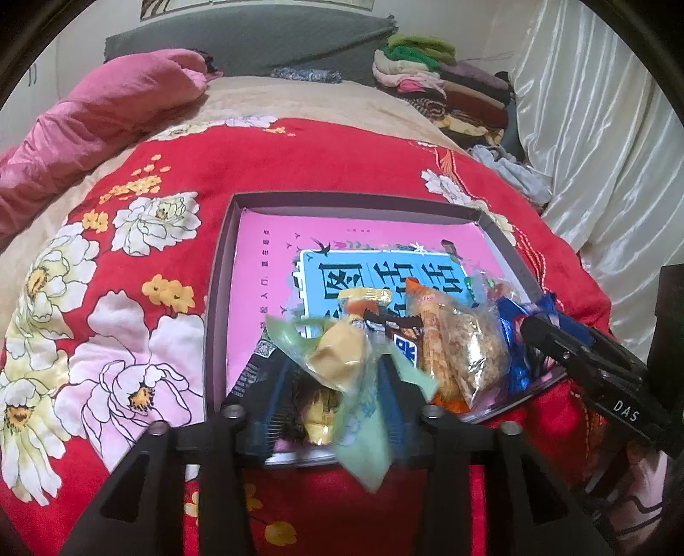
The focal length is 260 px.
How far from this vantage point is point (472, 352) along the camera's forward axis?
5.82 inches

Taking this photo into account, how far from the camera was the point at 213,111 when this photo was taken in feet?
1.789

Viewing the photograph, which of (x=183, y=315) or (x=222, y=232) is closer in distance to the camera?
(x=183, y=315)

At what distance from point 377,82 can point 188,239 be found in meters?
1.874

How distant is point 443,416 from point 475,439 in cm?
1.4

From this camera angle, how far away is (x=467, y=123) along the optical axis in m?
1.261

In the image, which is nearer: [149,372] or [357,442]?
[357,442]

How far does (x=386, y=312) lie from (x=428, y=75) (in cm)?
172.0

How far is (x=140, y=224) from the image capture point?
0.197 m

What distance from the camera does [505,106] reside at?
3.903 ft

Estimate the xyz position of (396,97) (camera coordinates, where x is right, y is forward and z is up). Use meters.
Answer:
(0.367, 1.275, 1.210)

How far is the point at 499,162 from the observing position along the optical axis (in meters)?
1.159

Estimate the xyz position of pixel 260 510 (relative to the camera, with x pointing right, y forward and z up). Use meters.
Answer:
(-0.042, 0.105, -0.120)

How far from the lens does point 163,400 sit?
0.139 metres

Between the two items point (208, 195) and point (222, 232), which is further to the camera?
point (208, 195)

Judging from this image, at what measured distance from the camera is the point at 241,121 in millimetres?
430

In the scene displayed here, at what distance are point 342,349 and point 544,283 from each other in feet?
0.964

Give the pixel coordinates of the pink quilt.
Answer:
(98, 111)
